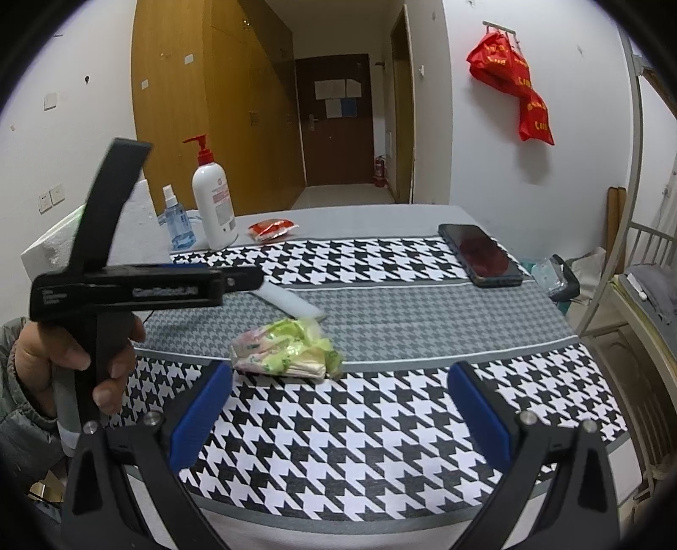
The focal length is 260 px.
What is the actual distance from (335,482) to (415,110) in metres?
2.097

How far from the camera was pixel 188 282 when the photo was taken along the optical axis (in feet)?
0.402

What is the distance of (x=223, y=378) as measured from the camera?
0.099 meters

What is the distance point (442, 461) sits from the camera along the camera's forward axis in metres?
0.130

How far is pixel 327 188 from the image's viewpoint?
357.4 centimetres

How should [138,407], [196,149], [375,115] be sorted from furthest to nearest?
[375,115]
[196,149]
[138,407]

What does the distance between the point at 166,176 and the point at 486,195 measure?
74.12 inches

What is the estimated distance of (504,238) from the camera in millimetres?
1283

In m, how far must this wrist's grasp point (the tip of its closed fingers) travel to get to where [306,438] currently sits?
0.074

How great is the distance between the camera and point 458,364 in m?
0.101

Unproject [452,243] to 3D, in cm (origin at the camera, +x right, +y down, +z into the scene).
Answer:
(16.3, -6.5, 34.7)

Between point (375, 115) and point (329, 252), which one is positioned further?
point (375, 115)

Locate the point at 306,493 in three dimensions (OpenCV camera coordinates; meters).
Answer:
(-0.020, 0.126, 0.121)

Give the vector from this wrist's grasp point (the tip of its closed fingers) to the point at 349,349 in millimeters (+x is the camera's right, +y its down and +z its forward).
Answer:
(8, 16, 89)

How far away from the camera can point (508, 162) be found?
102.4cm

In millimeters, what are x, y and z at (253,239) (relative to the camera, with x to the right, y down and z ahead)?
(-148, -84, 426)

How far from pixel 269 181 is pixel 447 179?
160.8 cm

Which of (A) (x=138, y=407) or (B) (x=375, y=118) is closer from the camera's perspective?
(A) (x=138, y=407)

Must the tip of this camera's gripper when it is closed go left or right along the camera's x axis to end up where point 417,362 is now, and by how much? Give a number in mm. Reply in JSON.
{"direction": "right", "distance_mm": 63}

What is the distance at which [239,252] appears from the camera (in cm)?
38.7

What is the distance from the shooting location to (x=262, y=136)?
1.915 metres

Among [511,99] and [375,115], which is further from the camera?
[375,115]

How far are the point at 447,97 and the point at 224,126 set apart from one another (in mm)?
1287

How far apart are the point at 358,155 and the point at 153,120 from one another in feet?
9.594

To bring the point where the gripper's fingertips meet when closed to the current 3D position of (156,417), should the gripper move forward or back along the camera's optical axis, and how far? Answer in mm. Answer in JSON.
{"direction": "back", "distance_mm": 68}

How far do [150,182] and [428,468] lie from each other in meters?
1.917

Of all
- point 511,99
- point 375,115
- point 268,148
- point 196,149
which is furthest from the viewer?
point 375,115
